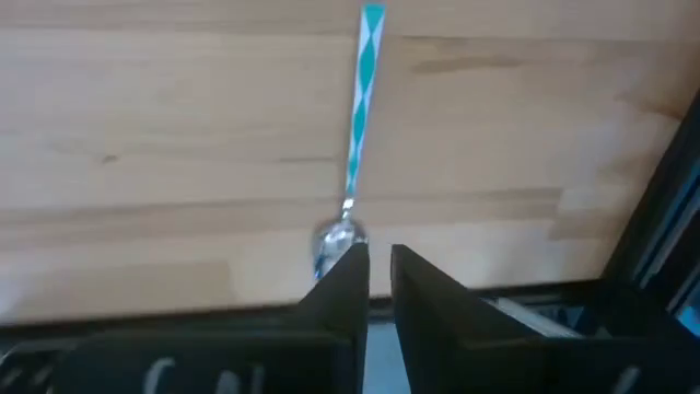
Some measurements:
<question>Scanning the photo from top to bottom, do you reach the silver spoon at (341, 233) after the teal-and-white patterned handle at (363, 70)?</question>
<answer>yes</answer>
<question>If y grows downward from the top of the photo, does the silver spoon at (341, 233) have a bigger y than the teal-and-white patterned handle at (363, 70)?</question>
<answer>yes</answer>
